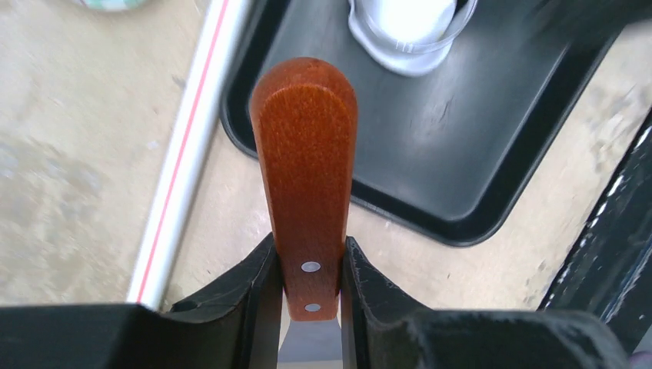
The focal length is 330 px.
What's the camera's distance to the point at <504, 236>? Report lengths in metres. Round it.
0.30 metres
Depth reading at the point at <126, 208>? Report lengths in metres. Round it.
0.26 metres
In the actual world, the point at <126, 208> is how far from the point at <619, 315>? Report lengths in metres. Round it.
0.46 metres
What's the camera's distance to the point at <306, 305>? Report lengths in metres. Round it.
0.14 metres
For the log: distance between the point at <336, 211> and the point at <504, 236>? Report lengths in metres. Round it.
0.25 metres
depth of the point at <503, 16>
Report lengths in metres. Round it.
0.25 metres
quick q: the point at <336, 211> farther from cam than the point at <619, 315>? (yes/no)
no
